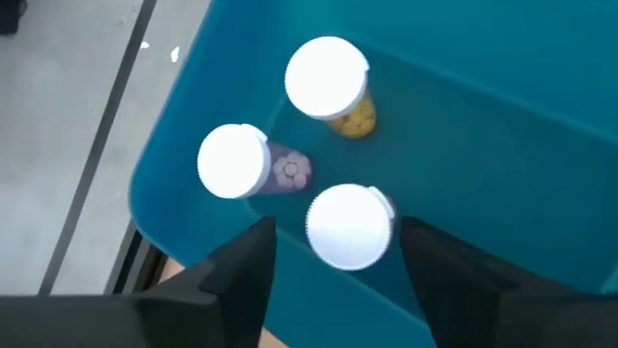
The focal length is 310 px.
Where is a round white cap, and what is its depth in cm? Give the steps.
Position in the image: (235, 153)
Edge pixels: (233, 124), (233, 197)
Apparent span = 197 - 124 = 73 px
True span: about 2.5 cm
Distance = focal length * true span / apparent span = 310 * 2.5 / 73 = 10.6 cm
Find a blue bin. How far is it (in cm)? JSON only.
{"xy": [488, 153], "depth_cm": 13.9}
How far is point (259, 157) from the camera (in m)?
0.103
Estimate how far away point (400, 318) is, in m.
0.141
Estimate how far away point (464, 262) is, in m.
0.071
